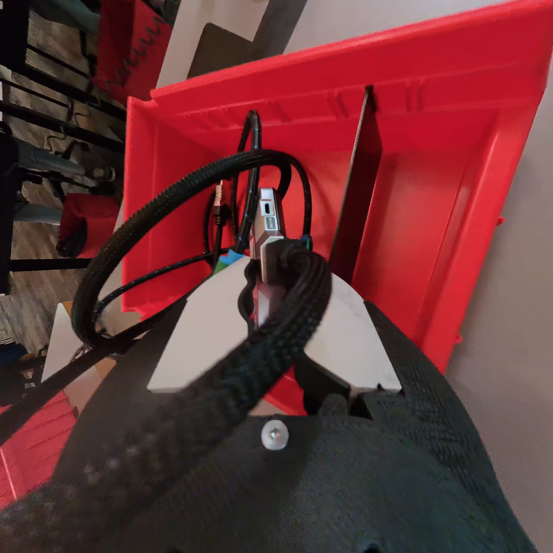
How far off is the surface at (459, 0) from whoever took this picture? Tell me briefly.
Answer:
16.8 cm, roughly.
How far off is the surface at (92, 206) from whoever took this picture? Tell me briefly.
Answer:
159.2 cm, roughly.
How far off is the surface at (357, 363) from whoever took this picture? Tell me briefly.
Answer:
7.0 cm, roughly.
